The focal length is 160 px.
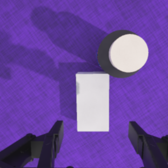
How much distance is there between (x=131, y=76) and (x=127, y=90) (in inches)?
0.82

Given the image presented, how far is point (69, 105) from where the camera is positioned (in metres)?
0.253

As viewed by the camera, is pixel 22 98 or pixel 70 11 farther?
pixel 22 98

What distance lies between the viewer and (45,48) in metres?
0.241

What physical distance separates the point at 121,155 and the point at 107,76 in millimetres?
138

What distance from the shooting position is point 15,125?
0.263 meters

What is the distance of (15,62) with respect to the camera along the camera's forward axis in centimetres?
24.7

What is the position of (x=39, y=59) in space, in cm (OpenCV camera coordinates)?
(-6.6, -3.6, 24.4)

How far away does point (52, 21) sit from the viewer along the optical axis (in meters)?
0.235

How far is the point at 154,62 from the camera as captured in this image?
237 mm

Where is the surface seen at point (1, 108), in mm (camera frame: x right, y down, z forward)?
(-130, 38, 259)

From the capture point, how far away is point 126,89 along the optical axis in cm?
24.5

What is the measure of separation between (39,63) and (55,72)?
2.9cm

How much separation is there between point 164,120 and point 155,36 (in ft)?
0.413

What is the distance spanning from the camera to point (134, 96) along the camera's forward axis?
0.246 m
